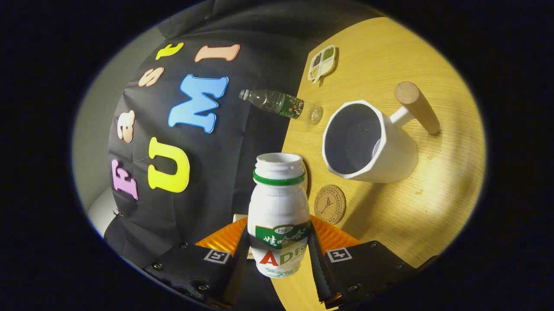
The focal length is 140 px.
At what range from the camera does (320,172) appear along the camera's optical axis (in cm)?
33.0

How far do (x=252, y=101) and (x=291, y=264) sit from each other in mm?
359

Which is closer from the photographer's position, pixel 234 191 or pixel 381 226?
pixel 381 226

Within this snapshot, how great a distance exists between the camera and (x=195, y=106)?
58.6 cm

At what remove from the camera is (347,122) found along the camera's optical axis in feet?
0.46

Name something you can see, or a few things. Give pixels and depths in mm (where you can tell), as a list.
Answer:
- wooden table [432, 207]
- black cloth wall [243, 142]: 672 mm
- clear plastic water bottle [279, 104]
- small pale tray [321, 64]: 353 mm

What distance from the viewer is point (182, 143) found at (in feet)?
1.99

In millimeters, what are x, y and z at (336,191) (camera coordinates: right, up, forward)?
(107, -66, 252)

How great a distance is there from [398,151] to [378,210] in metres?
0.12

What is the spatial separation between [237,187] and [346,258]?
70.4 cm

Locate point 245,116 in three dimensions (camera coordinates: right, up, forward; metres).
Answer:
(-0.175, 0.250, 0.649)

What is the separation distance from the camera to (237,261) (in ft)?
0.22

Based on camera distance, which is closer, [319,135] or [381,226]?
[381,226]

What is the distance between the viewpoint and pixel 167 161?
59.6cm

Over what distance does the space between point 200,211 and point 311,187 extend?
0.69 meters

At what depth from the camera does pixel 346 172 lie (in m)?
0.12

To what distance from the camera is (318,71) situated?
14.79 inches

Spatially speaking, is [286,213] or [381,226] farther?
[381,226]
